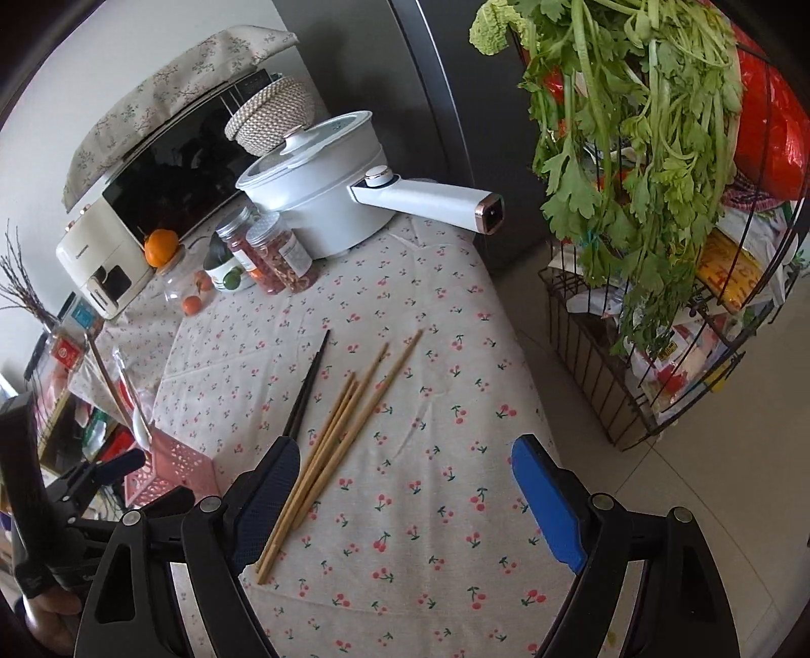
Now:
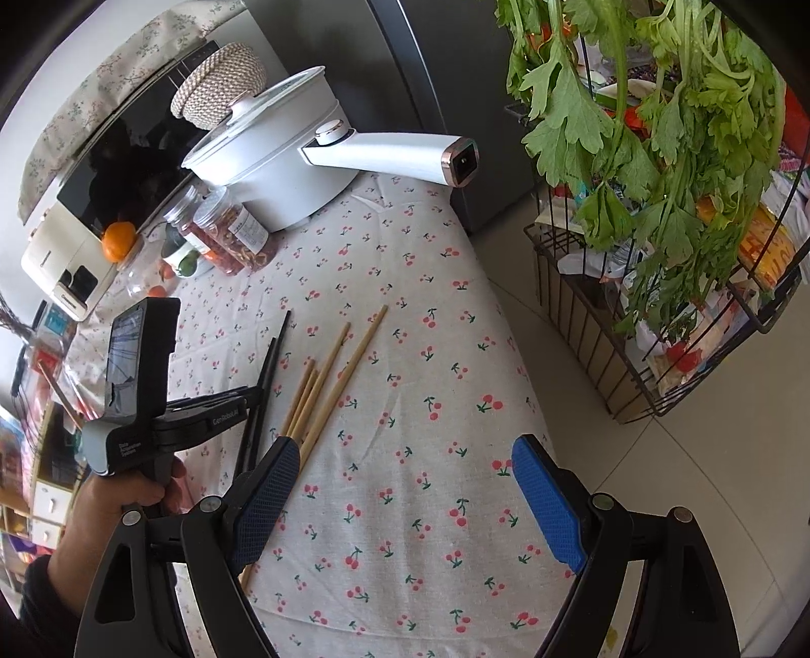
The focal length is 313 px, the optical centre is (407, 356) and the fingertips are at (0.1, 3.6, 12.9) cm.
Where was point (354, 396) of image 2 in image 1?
[390, 404]
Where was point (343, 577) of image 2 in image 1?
[370, 560]
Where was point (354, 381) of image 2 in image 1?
[390, 392]
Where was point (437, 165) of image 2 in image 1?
[472, 216]
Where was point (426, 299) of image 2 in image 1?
[454, 326]
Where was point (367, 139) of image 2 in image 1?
[411, 186]
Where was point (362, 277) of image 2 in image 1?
[399, 305]
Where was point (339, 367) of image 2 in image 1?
[377, 380]
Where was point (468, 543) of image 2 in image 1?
[485, 526]
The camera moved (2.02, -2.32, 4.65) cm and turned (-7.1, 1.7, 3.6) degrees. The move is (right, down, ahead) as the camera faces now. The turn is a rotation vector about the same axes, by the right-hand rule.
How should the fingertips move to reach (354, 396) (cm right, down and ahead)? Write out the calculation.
In image 1: (390, 404)
Lens distortion: small
Corrected for the turn = (390, 404) rotated by (7.1, -1.7, -3.6) degrees = (383, 366)
Parallax in y = 366 - 396 = -30 px
Pixels from centre = 366 - 356 = 10 px
Depth = (focal length · move down - pixels from centre · move ahead) / parallax = (313 · (-2.32) - 10 · 4.65) / (-30) = (-726.16 - 46.5) / (-30) = -772.66 / (-30) = 25.8 cm
Right of the camera = (x - centre x) · depth / focal length = (354 - 407) · 25.8 / 313 = -4.4 cm
Down from the camera = (y - centre y) · depth / focal length = (396 - 356) · 25.8 / 313 = 3.3 cm
From the fingertips = (right, down, depth) - fingertips = (-4.4, 3.3, 25.8) - (0.1, 3.6, 12.9) = (-4.5, -0.3, 12.9) cm
Between the fingers? no
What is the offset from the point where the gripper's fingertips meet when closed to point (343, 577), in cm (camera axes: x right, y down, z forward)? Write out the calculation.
In image 1: (370, 560)
Lens distortion: too large to triangulate
Estimated depth ≈ 18.3 cm
Right of the camera ≈ -4.7 cm
Down from the camera ≈ 16.1 cm
From the fingertips = (right, down, depth) - fingertips = (-4.7, 16.1, 18.3) - (0.1, 3.6, 12.9) = (-4.8, 12.5, 5.4) cm
Between the fingers? no
